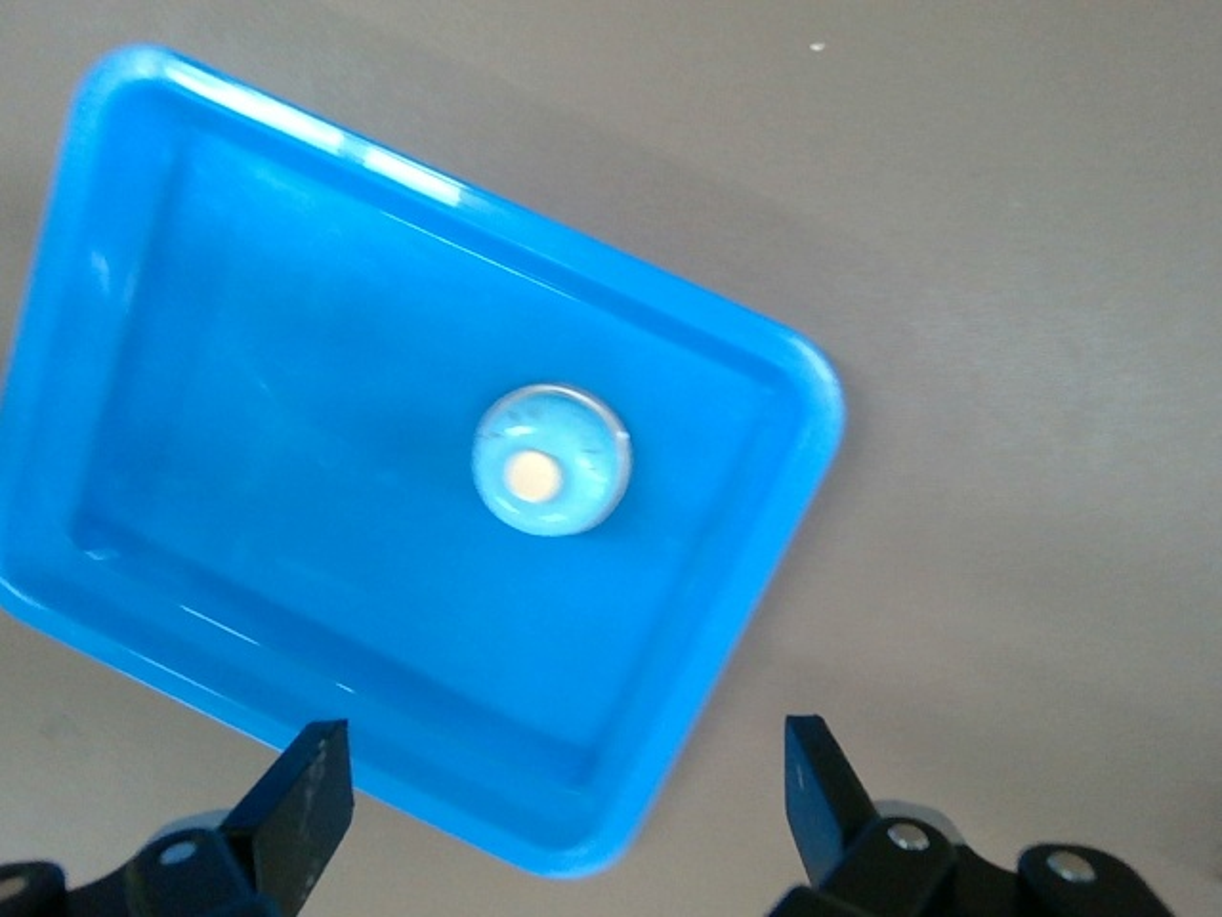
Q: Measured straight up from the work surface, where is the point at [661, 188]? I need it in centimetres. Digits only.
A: 0.0
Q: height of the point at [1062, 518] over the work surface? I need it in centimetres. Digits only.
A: 0.0
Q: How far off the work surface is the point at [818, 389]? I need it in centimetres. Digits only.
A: 3.2
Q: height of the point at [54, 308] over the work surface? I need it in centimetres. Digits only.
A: 3.0
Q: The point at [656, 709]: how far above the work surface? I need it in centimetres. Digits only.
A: 2.7
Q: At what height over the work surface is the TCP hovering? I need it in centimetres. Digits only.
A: 16.7
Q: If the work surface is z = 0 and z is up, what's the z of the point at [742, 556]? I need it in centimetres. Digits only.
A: 3.0
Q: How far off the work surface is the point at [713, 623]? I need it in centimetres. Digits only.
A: 3.1
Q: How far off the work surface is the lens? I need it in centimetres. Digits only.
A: 31.4
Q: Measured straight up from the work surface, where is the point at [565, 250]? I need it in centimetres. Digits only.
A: 3.3
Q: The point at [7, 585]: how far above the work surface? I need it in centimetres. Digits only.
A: 2.9
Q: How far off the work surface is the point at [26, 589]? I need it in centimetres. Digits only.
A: 2.7
